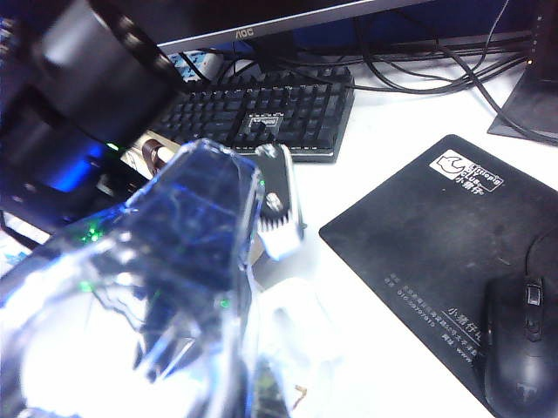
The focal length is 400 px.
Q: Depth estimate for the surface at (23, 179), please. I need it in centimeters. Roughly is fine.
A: 19 cm
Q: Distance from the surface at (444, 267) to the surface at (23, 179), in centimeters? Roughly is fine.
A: 35 cm
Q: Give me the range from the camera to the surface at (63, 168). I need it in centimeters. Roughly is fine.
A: 20 cm
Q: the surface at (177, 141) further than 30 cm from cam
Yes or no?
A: Yes
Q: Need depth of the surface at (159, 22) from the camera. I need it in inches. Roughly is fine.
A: 19 in
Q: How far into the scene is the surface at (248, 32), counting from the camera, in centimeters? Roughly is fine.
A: 48 cm
